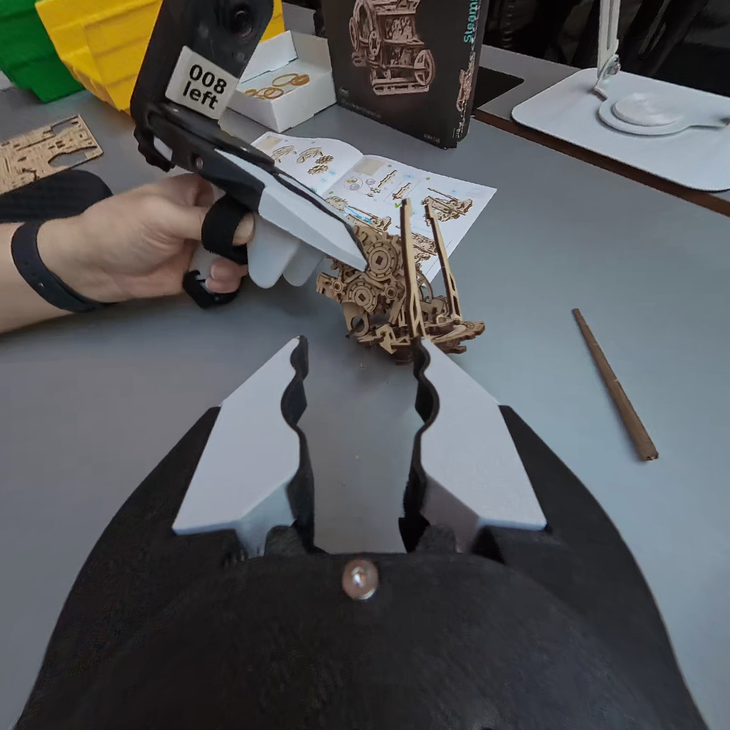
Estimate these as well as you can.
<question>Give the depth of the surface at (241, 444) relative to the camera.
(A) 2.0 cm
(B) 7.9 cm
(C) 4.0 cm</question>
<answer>(B) 7.9 cm</answer>
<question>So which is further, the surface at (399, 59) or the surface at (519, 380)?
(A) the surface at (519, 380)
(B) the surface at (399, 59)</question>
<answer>(B) the surface at (399, 59)</answer>
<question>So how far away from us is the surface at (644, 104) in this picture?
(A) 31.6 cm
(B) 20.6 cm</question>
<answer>(A) 31.6 cm</answer>
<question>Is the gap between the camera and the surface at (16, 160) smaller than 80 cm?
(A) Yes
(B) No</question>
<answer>(A) Yes</answer>
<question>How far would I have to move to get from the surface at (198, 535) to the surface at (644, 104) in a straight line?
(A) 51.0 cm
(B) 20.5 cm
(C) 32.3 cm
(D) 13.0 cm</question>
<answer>(A) 51.0 cm</answer>
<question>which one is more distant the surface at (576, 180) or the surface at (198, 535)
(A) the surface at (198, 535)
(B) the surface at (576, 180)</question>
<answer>(B) the surface at (576, 180)</answer>
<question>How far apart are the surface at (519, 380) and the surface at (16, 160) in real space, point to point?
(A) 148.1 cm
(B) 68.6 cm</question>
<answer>(B) 68.6 cm</answer>
